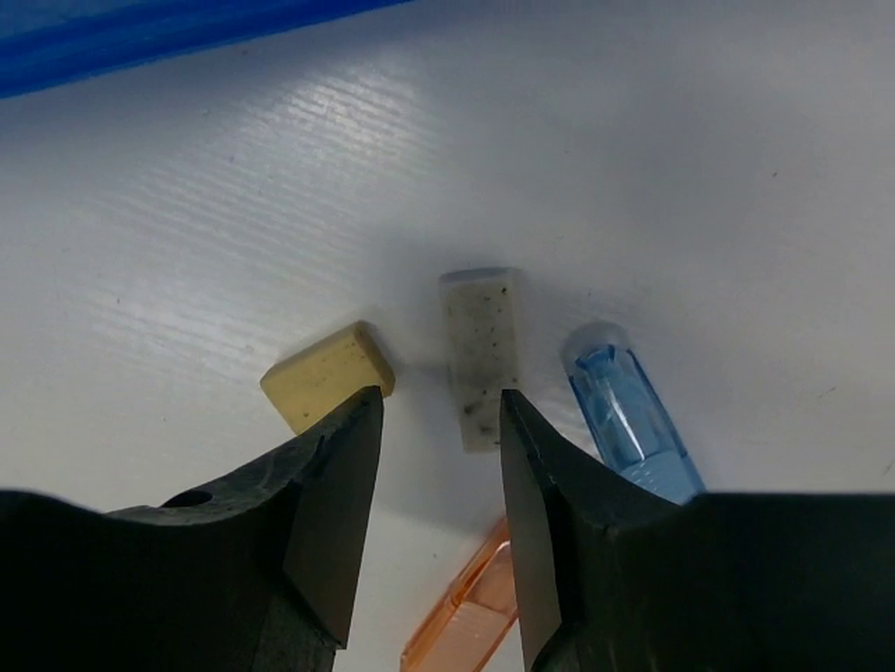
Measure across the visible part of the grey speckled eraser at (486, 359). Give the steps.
Physical size ≈ 2.0 cm
Edges: (447, 360), (517, 359)
Size in the image = √((517 - 447)² + (360 - 359)²) = 70 px
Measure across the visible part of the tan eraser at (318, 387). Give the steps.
Physical size ≈ 3.4 cm
Edges: (277, 409), (382, 353)
Size in the image = √((382 - 277)² + (409 - 353)²) = 119 px
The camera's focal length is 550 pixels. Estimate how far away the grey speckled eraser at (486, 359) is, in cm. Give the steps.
Depth = focal length × physical size / size in the image = 550 × 2.0 / 70 = 15.7 cm
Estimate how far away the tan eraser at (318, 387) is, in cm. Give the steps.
Depth = focal length × physical size / size in the image = 550 × 3.4 / 119 = 15.7 cm
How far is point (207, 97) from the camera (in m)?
0.140
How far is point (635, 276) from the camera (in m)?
0.157
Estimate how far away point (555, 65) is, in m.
0.138
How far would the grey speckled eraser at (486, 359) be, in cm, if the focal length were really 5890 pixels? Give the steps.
Depth = focal length × physical size / size in the image = 5890 × 2.0 / 70 = 168.3 cm
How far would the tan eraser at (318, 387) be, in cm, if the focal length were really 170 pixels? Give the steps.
Depth = focal length × physical size / size in the image = 170 × 3.4 / 119 = 4.9 cm
